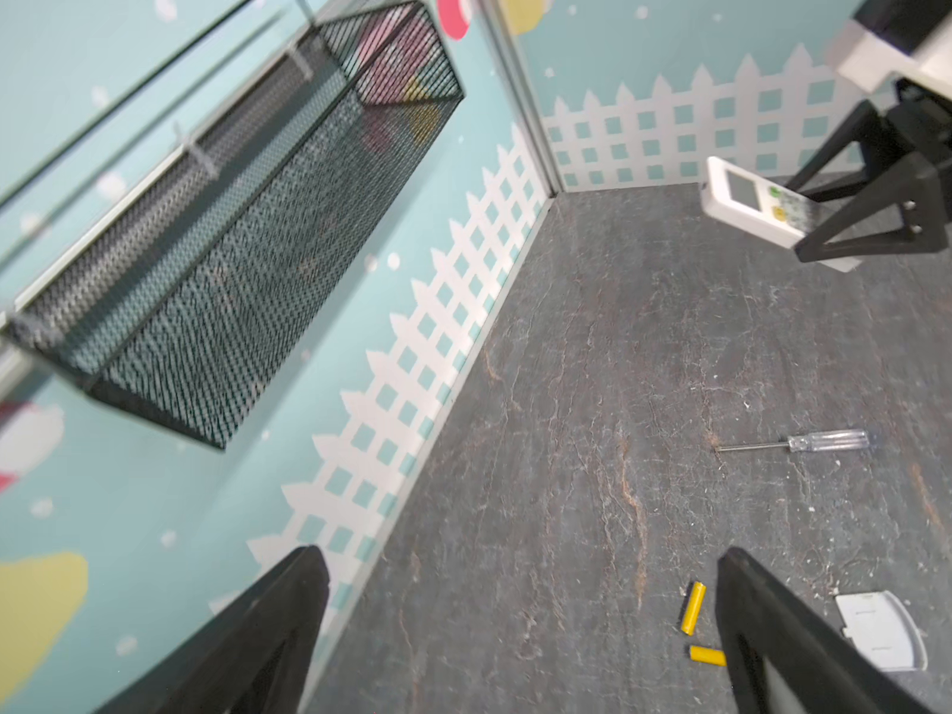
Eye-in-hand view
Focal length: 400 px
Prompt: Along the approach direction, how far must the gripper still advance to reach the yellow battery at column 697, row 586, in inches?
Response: ~7.1 inches.

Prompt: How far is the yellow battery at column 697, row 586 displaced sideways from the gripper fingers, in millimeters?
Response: 176 millimeters right.

